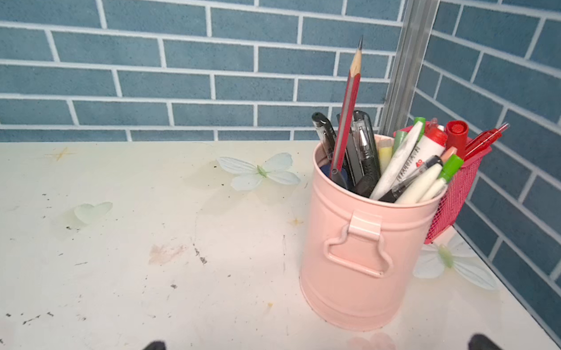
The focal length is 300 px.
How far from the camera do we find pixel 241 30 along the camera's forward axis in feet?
1.428

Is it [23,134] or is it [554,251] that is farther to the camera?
[23,134]

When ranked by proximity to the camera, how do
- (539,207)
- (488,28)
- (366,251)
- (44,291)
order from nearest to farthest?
(366,251), (44,291), (539,207), (488,28)

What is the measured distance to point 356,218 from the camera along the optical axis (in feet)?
0.590

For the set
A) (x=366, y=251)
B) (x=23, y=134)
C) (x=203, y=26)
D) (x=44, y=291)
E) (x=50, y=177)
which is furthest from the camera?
(x=23, y=134)

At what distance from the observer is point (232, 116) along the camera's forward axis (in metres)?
0.495

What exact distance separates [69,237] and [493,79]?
0.481 metres

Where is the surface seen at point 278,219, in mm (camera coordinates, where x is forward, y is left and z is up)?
(339, 0, -47)

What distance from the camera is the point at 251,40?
0.442 m

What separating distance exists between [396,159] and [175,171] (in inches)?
11.41

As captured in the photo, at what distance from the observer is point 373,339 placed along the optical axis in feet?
0.744

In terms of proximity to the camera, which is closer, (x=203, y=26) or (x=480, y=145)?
(x=480, y=145)

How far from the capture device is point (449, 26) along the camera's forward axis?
1.333 feet

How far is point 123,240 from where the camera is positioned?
302 millimetres

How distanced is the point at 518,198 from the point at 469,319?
15.0 centimetres

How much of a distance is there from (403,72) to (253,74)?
0.247 meters

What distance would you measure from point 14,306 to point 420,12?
554 mm

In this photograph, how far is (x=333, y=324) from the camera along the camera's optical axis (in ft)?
0.772

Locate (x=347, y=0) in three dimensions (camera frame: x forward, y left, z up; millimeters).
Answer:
(436, -101, 239)

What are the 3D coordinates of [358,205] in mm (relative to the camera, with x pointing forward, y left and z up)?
(177, -48, -17)

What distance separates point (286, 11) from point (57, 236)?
14.59 inches

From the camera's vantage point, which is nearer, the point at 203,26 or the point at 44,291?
the point at 44,291

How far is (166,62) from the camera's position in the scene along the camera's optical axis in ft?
1.449
